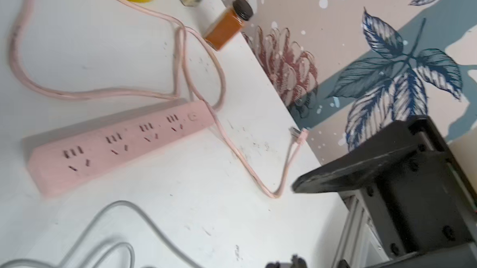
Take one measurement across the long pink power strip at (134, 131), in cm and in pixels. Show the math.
Real span ≈ 22.0 cm
Endpoints: (32, 178), (202, 102)
Apparent span = √((202 - 32)² + (178 - 102)²) = 186 px
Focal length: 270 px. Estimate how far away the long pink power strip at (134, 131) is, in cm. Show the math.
Distance = focal length × real span / apparent span = 270 × 22.0 / 186 = 31.9 cm
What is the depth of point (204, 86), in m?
0.499
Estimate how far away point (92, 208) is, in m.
0.285
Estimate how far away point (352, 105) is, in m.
0.709
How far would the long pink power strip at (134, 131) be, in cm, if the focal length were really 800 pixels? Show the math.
Distance = focal length × real span / apparent span = 800 × 22.0 / 186 = 94.6 cm
